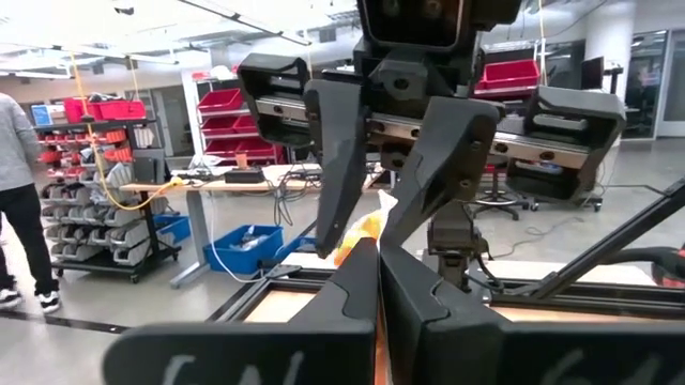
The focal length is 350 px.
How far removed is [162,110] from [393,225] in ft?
18.62

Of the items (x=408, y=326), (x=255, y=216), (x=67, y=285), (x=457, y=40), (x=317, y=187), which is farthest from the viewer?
(x=255, y=216)

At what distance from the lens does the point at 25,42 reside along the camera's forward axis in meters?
4.20

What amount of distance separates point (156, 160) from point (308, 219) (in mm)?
1619

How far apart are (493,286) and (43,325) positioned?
9.106ft

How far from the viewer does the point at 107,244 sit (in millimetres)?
2622

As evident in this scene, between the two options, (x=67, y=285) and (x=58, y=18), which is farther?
(x=58, y=18)

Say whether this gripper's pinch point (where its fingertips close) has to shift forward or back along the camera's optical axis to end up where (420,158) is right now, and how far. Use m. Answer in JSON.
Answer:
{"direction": "forward", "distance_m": 0.039}

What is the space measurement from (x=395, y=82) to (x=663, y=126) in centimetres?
623.6

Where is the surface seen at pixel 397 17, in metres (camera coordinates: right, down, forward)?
(0.025, -0.084, 0.162)

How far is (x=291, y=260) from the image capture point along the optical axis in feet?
2.71

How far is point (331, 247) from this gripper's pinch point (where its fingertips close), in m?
0.03

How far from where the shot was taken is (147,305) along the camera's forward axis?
2.33m

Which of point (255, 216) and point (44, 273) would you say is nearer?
point (44, 273)

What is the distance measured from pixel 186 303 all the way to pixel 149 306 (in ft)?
0.86

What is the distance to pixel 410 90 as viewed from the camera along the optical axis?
6.75 inches

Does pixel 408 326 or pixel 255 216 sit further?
pixel 255 216

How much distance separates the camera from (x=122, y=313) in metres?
2.25

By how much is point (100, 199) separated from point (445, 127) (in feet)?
9.84

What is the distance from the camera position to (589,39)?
4.45m

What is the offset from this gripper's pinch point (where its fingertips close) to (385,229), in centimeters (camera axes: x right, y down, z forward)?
(0.5, -0.6, 2.3)

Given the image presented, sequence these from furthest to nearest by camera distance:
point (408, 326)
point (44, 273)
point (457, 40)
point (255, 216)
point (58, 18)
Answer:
point (58, 18)
point (255, 216)
point (44, 273)
point (457, 40)
point (408, 326)

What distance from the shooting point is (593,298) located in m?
0.57

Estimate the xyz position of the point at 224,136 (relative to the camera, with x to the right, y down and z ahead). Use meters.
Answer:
(-1.678, -0.822, 4.792)

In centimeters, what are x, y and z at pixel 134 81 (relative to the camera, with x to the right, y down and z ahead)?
(-294.0, -158.7, 478.4)

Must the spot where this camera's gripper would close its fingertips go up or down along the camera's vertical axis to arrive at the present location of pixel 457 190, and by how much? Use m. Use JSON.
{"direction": "up", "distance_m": 0.021}

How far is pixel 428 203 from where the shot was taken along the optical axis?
6.17 inches
